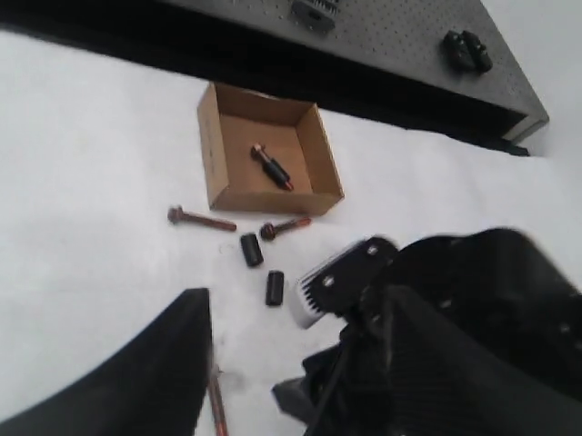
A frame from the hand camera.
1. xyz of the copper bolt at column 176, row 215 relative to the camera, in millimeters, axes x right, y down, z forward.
(-115, 17, 450)
